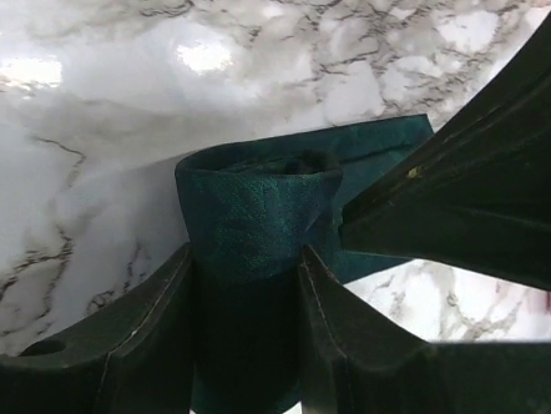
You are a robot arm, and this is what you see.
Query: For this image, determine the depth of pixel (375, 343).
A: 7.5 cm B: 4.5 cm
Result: A: 7.5 cm
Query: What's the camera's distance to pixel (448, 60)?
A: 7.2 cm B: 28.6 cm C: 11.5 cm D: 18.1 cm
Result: B: 28.6 cm
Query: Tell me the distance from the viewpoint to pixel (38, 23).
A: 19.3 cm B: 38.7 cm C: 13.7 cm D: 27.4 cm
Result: C: 13.7 cm
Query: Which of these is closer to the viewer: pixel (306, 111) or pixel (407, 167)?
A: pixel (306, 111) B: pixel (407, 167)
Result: B: pixel (407, 167)
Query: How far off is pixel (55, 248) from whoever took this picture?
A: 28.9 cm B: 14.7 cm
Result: B: 14.7 cm
